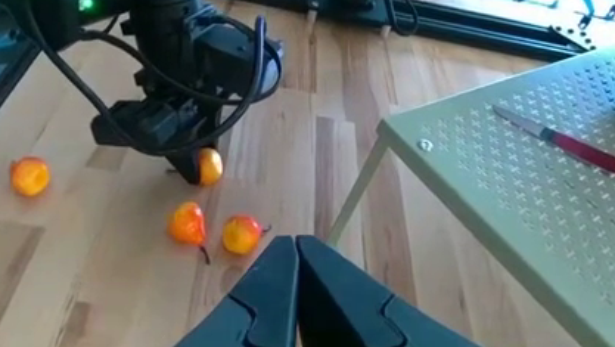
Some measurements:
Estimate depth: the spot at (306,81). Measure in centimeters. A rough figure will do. 58 centimeters
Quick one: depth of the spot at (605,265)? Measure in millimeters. 269 millimeters
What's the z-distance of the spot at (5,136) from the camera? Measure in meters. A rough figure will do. 0.41 meters
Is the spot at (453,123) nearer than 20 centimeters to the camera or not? no
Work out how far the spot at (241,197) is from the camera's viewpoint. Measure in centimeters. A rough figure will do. 44 centimeters
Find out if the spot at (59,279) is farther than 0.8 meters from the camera no
